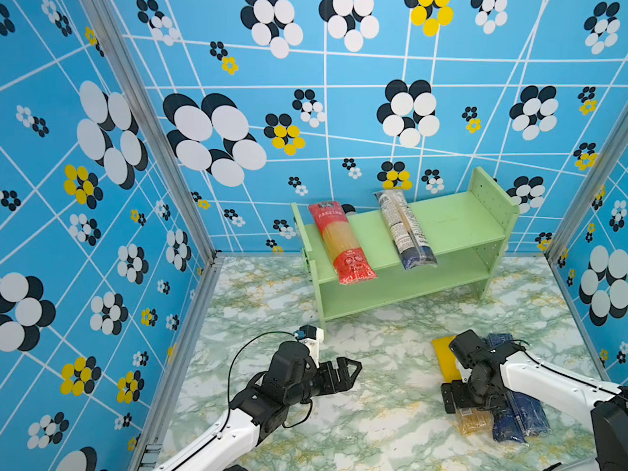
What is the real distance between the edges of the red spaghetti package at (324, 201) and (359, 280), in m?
0.267
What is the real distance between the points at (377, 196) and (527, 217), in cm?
51.2
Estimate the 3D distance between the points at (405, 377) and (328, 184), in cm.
59.7
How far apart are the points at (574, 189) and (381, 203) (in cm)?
59.7
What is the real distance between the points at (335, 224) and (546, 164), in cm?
63.4
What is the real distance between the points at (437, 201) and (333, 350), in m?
0.502
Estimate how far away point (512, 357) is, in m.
0.628
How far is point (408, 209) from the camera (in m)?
0.912
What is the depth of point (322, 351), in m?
0.995
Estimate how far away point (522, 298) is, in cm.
111.0
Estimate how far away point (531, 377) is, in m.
0.575
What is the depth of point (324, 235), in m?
0.855
